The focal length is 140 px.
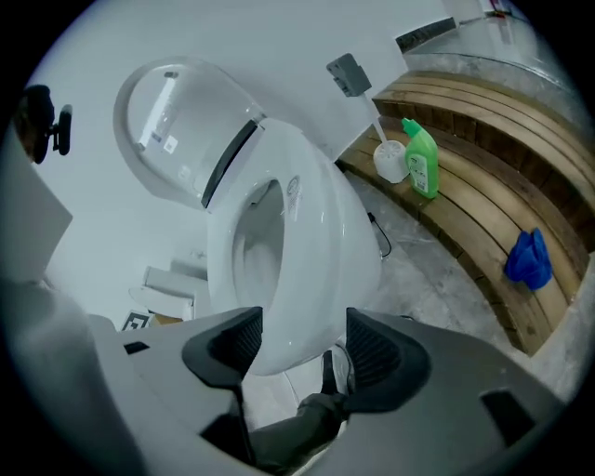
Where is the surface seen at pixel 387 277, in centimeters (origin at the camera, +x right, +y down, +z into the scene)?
(29.4, 13.1, 42.1)

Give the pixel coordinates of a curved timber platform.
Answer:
(483, 176)

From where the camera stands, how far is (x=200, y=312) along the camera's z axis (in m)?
0.694

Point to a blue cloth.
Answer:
(529, 260)

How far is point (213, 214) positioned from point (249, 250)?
16.8cm

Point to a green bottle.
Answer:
[423,160]

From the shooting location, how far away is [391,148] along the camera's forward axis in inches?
13.95

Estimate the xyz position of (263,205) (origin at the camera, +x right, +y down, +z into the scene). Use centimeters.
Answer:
(-11.4, -10.3, 42.4)

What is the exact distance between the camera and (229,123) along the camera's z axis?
0.324 meters

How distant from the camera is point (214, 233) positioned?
0.391 meters

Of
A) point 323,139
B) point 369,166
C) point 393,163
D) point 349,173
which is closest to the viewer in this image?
point 393,163

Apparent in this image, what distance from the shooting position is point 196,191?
0.430 meters

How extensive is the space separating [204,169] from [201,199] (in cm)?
10.8

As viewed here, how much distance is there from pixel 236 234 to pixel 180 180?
12.22 inches

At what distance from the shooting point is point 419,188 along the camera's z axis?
0.316 meters

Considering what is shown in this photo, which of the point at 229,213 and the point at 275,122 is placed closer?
the point at 275,122

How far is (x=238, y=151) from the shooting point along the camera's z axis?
314 mm

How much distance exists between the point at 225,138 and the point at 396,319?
0.545m

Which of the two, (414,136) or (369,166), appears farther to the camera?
(369,166)

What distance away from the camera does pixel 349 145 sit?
62.9 centimetres
